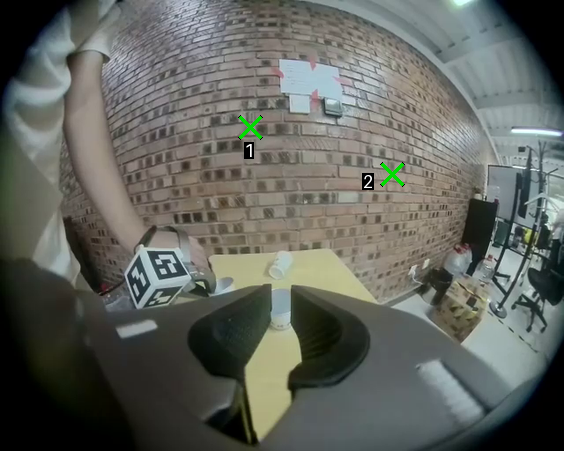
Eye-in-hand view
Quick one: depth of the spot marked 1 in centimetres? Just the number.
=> 49.0
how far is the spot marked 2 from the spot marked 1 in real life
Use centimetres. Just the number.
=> 77.1
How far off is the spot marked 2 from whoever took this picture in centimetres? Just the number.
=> 60.1
